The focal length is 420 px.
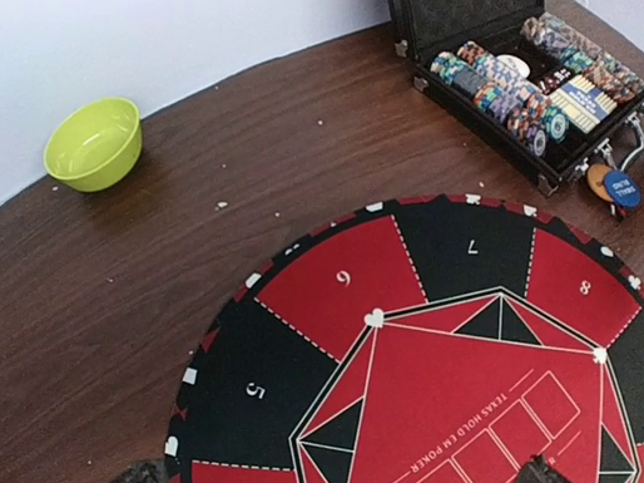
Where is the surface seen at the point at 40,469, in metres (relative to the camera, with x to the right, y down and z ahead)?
(-0.244, 0.188, 0.269)

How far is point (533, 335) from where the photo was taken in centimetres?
31.4

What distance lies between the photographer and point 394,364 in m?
0.309

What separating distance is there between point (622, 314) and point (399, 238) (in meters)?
0.224

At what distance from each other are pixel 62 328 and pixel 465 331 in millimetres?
356

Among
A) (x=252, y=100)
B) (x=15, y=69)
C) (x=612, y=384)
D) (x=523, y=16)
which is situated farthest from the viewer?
(x=523, y=16)

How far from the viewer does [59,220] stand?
393mm

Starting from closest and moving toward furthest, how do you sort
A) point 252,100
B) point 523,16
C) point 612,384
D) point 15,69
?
point 612,384
point 15,69
point 252,100
point 523,16

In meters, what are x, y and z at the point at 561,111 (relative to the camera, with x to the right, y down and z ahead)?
(0.262, -0.149, 0.401)

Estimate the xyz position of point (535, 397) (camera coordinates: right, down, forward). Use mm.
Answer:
(169, 121, 289)

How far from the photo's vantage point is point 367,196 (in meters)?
0.390

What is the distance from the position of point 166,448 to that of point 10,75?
390mm

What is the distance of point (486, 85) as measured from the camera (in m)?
0.403

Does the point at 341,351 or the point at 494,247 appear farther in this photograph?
the point at 494,247

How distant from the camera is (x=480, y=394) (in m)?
0.293

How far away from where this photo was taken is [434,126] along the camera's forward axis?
1.424 ft

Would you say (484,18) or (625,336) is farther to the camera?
(484,18)

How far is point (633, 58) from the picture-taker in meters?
0.530

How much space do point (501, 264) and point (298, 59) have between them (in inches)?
13.63

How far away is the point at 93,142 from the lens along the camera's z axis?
421 mm

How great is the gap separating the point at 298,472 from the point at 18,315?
12.15 inches

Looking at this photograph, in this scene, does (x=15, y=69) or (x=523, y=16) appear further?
(x=523, y=16)

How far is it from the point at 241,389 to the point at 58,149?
0.324 meters
